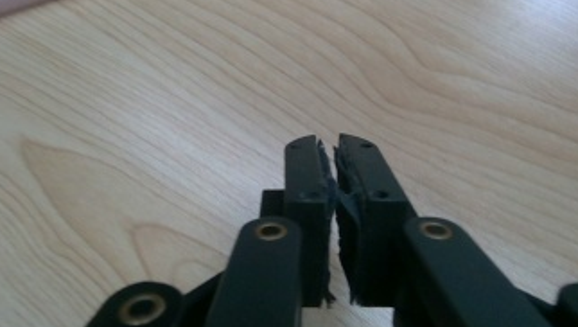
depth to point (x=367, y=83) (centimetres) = 15.8
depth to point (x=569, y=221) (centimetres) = 13.2
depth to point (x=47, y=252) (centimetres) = 12.8
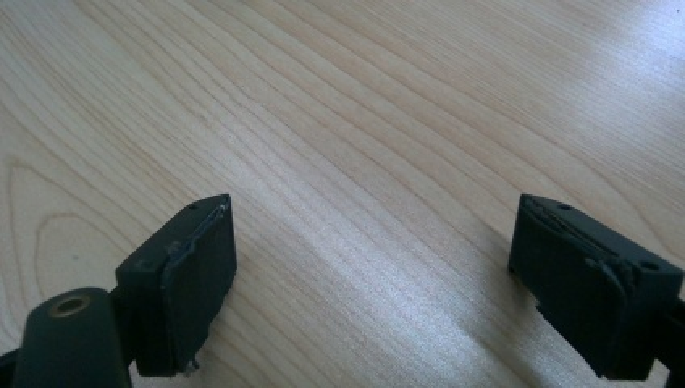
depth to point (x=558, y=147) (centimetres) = 12.2
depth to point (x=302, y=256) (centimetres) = 10.5
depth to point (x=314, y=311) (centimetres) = 9.7
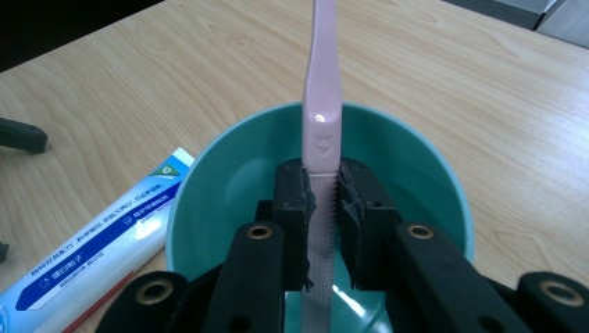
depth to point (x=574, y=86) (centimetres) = 24.1
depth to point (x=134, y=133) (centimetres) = 25.6
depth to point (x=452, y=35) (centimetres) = 29.4
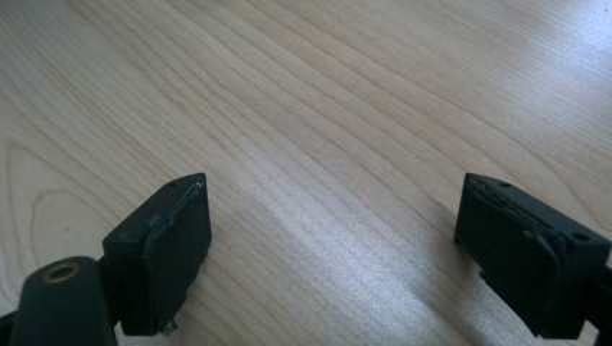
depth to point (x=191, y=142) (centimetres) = 12.1
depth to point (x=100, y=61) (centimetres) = 14.3
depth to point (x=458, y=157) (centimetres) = 11.7
